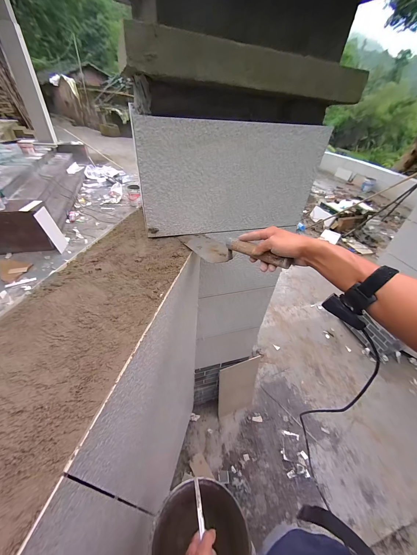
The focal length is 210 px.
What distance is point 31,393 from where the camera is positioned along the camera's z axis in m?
0.329

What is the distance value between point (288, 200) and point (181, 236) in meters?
0.394

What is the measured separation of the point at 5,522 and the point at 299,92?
2.917 ft

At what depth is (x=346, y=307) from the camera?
378mm

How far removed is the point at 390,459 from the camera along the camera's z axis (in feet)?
5.354

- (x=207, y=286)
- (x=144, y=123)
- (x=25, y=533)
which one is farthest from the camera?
(x=207, y=286)

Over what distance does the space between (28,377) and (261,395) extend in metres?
2.071

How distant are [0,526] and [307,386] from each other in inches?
93.56

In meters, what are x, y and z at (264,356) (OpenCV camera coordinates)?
(0.630, 0.887, 2.416)

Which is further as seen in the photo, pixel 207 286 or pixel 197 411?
pixel 197 411

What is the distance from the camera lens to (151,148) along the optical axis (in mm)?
528

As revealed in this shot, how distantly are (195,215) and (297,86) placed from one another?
0.400 m

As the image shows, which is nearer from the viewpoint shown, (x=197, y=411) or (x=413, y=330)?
(x=413, y=330)

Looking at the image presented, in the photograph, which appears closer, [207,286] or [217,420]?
[207,286]

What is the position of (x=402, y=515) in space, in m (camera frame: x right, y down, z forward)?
(1.280, 1.573, 1.413)

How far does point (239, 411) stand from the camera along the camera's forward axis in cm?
187.7

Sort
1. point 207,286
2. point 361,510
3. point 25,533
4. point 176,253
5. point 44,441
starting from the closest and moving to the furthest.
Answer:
1. point 25,533
2. point 44,441
3. point 176,253
4. point 207,286
5. point 361,510

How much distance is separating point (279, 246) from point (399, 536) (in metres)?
2.315

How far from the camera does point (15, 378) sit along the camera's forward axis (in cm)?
34.7

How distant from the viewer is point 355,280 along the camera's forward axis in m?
0.347

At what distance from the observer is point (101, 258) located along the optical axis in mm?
596

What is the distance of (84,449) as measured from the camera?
0.294 m

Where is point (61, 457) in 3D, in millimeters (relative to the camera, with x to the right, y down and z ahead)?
(-190, 233, 277)
